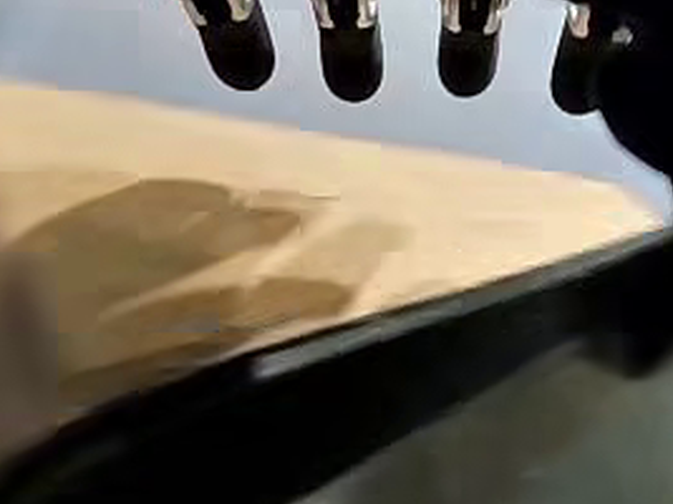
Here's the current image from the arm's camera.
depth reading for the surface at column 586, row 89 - 153 mm
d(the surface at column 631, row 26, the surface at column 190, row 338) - 101 mm
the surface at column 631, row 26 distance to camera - 62 mm
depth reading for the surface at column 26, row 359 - 139 mm
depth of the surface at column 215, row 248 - 166 mm
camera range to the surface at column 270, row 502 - 154 mm
